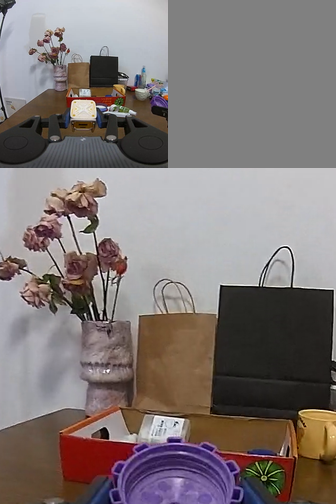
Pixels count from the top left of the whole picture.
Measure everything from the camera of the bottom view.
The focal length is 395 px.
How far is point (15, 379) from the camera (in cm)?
117.6
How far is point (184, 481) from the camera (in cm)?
14.0
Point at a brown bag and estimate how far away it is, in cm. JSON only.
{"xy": [177, 360], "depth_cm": 93.7}
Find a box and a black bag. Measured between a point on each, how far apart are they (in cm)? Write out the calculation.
Box: at (92, 458), depth ≈ 54.1 cm
Black bag: at (274, 349), depth ≈ 82.2 cm
Gap in the image plane ≈ 37.5 cm
Depth gap = 82.2 − 54.1 = 28.1 cm
Total distance = √(gap in the image plane² + depth gap²) = √(37.5² + 28.1²) = 46.9 cm
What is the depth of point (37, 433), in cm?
79.7
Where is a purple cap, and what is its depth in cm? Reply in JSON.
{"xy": [177, 497], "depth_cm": 13.5}
